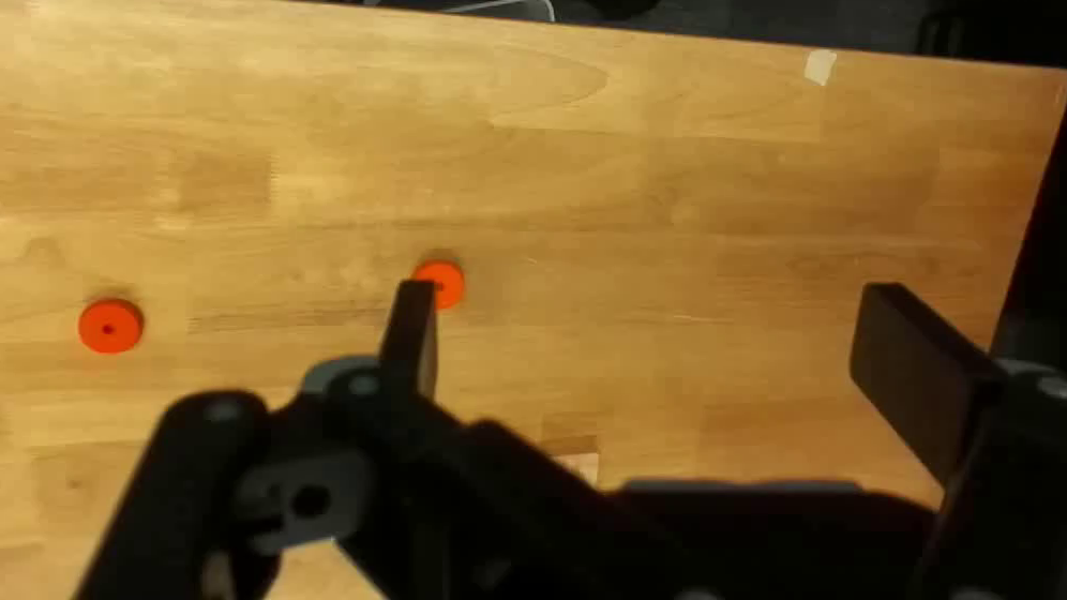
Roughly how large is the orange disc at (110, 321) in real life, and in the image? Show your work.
Actual size ≈ 3.6 cm
Endpoints: (110, 299), (110, 353)
Size in the image = 353 - 299 = 54 px
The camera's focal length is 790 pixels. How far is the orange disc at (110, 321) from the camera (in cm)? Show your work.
Distance from the camera = focal length × actual size / size in the image = 790 × 3.6 / 54 = 52.7 cm
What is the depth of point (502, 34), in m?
0.522
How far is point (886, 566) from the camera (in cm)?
8.3
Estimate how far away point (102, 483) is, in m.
0.543
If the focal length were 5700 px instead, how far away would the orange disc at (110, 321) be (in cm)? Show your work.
Distance from the camera = focal length × actual size / size in the image = 5700 × 3.6 / 54 = 380.0 cm
